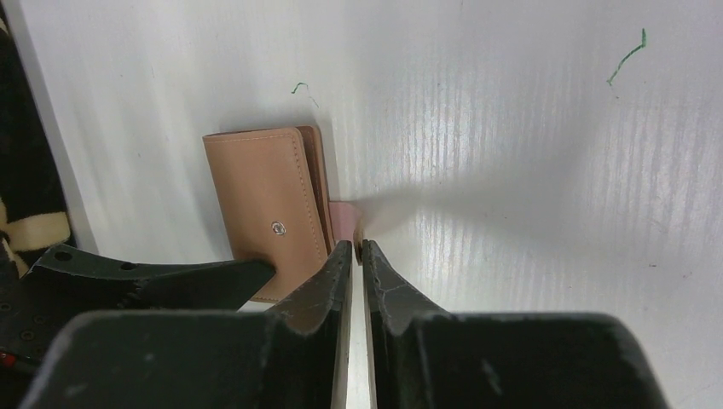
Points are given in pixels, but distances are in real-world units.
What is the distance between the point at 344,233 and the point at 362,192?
25 millimetres

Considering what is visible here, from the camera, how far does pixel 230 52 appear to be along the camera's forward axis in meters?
0.20

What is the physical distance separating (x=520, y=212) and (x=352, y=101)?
0.09 m

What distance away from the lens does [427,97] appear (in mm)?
153

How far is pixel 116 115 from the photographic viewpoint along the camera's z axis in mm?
278

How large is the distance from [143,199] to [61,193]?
14.4 cm

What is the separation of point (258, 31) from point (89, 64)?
17.9cm

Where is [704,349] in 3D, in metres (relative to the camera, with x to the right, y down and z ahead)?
(0.122, 0.051, 0.130)

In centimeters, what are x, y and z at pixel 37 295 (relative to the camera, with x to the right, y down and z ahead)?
(-16.4, 4.6, 18.7)

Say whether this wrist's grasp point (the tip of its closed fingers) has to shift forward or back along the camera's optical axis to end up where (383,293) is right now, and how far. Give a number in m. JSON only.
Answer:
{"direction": "back", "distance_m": 0.060}

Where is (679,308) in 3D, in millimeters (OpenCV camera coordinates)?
(114, 36, 130)

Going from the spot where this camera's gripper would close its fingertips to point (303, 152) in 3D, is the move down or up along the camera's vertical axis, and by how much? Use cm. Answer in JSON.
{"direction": "up", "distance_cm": 4.3}

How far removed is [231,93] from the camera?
0.21 m

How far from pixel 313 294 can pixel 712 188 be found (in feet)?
0.42

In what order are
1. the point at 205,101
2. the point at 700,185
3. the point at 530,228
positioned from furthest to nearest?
the point at 205,101, the point at 530,228, the point at 700,185

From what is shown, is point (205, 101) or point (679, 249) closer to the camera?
point (679, 249)

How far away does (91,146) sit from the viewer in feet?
1.02

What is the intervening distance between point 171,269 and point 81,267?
4.6 cm

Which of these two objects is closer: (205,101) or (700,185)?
(700,185)

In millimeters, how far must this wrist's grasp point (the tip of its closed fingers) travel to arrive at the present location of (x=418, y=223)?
38

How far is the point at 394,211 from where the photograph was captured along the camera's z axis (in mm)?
178

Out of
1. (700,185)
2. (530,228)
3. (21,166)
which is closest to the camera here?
(700,185)

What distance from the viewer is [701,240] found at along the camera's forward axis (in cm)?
12.1

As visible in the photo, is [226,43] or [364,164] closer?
[364,164]

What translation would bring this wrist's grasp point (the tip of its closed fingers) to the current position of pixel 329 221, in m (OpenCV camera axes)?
(-0.014, -0.009, 0.046)

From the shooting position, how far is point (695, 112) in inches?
4.42

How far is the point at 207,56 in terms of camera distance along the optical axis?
211 millimetres
